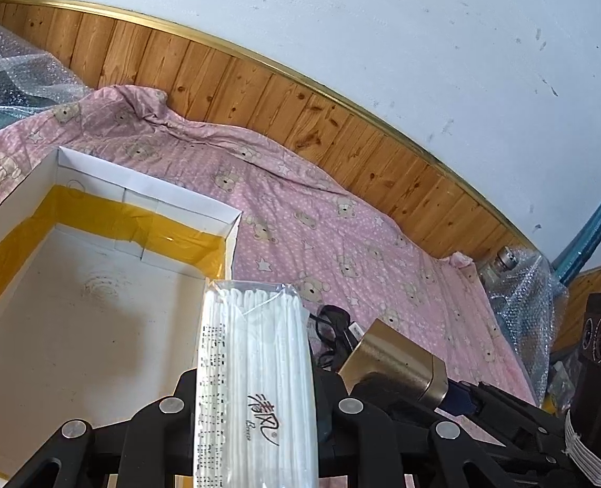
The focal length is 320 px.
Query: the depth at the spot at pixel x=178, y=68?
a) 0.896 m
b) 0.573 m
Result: b
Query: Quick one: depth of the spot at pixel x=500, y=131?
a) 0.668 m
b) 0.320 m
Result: a
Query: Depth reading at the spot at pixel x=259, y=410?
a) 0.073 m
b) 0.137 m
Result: a
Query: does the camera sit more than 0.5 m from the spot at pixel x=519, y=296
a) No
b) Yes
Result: b
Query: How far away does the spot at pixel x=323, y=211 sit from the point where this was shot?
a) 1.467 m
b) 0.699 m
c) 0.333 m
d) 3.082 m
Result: b
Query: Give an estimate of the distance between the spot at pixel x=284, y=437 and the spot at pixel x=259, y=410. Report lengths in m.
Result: 0.010 m.
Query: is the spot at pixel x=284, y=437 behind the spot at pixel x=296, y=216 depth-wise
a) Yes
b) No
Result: b
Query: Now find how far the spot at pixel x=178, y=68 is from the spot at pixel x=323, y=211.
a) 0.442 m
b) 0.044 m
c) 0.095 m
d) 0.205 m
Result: a
